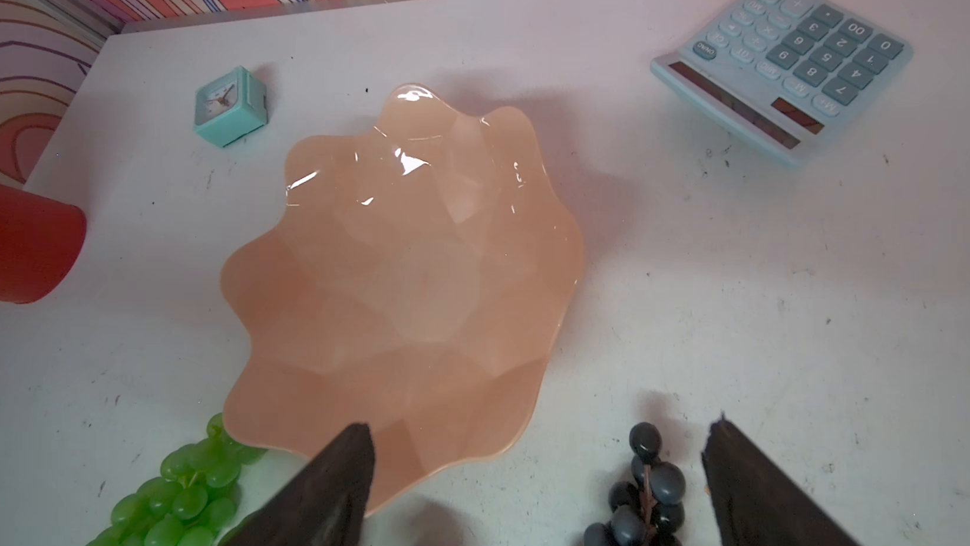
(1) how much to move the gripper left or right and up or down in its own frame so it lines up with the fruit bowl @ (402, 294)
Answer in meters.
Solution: left: 0.104 meters, then down: 0.101 meters
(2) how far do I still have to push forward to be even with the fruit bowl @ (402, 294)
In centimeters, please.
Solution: approximately 19.0 centimeters
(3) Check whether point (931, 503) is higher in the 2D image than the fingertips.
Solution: no
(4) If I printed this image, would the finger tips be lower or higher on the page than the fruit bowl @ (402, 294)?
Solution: lower
